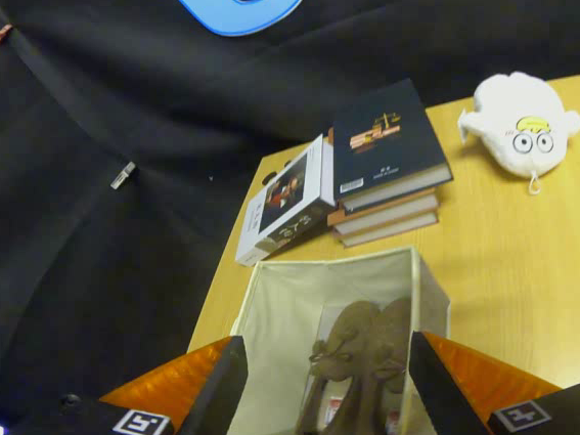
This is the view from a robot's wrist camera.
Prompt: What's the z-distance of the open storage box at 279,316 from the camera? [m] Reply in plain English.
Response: Approximately 0.442 m.

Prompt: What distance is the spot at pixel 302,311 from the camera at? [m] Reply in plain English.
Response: Roughly 0.481 m.

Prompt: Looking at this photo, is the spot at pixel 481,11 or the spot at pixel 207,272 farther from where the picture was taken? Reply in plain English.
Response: The spot at pixel 207,272.

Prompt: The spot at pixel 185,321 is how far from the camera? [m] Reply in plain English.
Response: Its depth is about 1.070 m.

